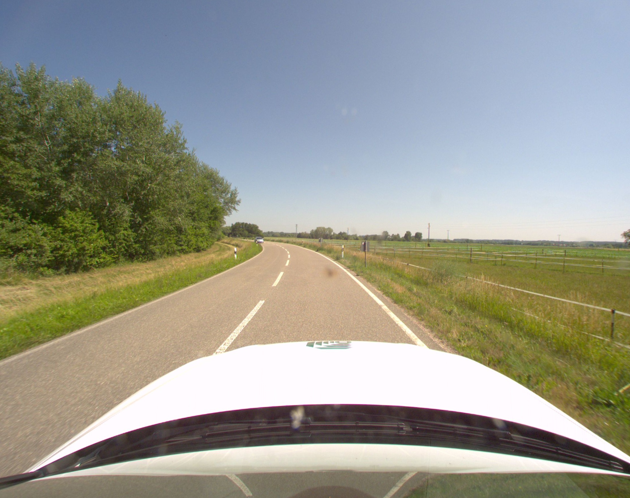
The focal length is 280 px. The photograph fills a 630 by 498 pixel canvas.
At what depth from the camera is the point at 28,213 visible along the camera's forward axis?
15.0 m

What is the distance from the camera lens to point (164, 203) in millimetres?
23987

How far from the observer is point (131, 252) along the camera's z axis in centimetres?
2258

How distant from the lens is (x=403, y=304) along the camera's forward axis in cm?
610

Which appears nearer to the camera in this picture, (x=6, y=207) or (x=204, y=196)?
(x=6, y=207)

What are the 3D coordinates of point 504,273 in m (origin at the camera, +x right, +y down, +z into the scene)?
(16.41, 2.05, 23.34)

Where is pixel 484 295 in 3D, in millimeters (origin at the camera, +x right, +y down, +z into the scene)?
(3984, 1070, 6373)

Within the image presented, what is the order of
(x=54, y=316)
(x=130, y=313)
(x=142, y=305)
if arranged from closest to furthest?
(x=54, y=316) < (x=130, y=313) < (x=142, y=305)

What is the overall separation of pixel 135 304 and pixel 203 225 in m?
35.1

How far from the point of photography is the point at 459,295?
23.9 feet

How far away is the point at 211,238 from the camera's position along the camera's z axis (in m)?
43.6

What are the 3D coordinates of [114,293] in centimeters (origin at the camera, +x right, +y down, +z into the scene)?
(-590, 128, 850)

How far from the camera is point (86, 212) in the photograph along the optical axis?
63.0ft

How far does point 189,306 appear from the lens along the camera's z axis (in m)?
6.64

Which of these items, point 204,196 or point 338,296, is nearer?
point 338,296

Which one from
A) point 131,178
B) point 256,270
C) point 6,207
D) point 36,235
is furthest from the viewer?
point 131,178

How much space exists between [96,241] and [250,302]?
1693 centimetres

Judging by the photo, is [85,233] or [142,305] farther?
[85,233]

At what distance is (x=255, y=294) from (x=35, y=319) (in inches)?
169

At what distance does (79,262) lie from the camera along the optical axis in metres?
16.9

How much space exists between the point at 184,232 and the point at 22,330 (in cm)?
2876

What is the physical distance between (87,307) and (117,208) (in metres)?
16.0

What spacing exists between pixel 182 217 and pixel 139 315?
27.4 m
